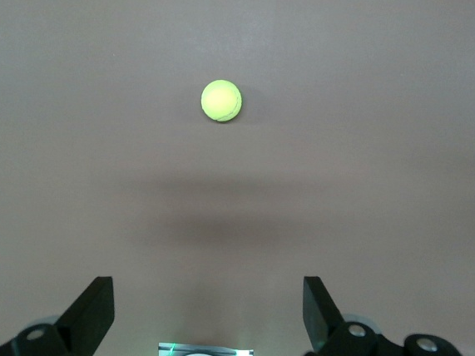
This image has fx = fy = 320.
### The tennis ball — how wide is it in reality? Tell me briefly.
6.4 centimetres, roughly.

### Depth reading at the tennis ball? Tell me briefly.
About 50.7 centimetres.

